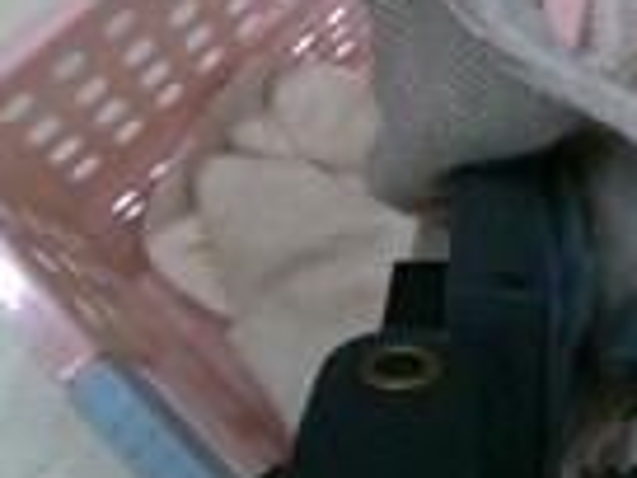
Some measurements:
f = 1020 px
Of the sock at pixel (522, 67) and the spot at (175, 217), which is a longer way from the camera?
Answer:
Probably the spot at (175, 217).
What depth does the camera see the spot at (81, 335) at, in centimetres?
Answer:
About 22.1 centimetres from the camera.
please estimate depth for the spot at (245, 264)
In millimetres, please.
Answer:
Somewhere near 285 millimetres.
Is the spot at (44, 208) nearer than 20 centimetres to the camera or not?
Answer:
Nope.
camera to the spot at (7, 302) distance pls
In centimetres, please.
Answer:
Depth: 22.4 centimetres.
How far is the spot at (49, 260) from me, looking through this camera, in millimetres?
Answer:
The camera is 244 millimetres from the spot at (49, 260).
